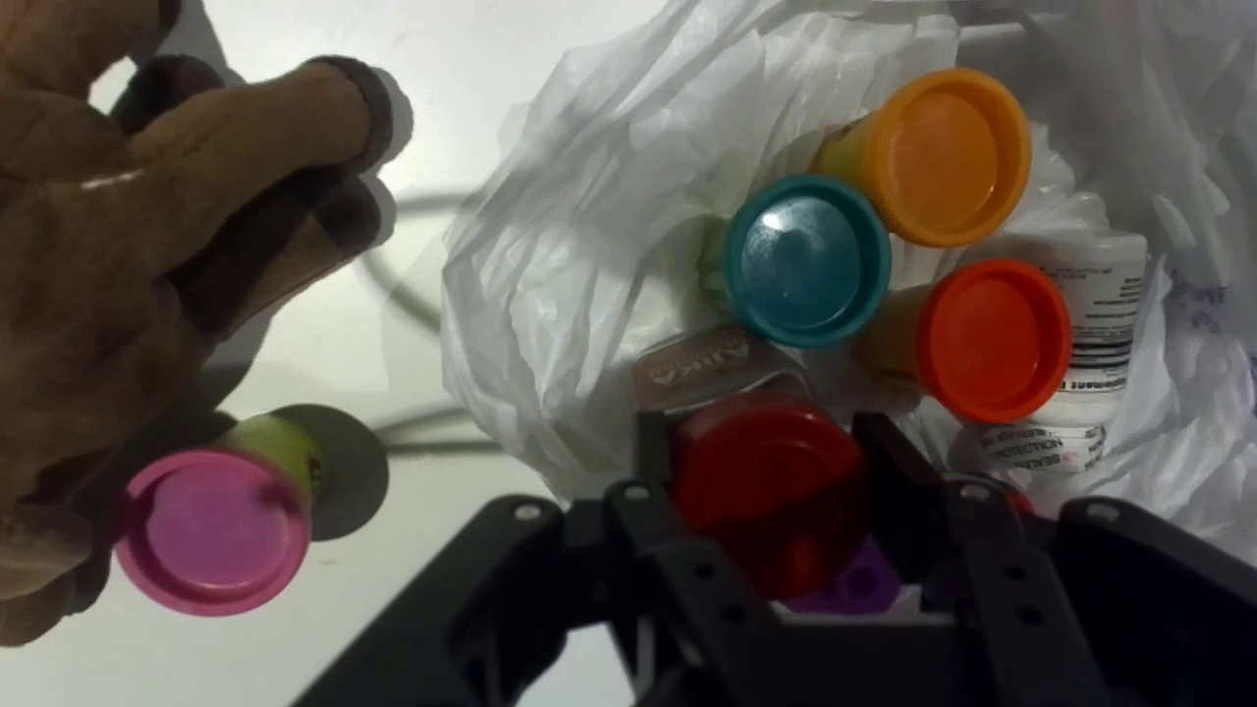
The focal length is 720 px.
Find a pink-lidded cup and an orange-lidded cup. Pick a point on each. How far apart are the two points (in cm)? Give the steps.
Pink-lidded cup: pixel (216, 531), depth ≈ 20.9 cm
Orange-lidded cup: pixel (947, 157), depth ≈ 21.5 cm
Difference in the image plane ≈ 24.2 cm
Depth difference = 21.5 − 20.9 = 0.6 cm
Straight-line distance = √(difference in the image plane² + depth difference²) = √(24.2² + 0.6²) = 24.2 cm
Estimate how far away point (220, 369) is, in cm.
25.0
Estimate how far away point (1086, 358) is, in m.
0.246
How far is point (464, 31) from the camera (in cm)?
23.6
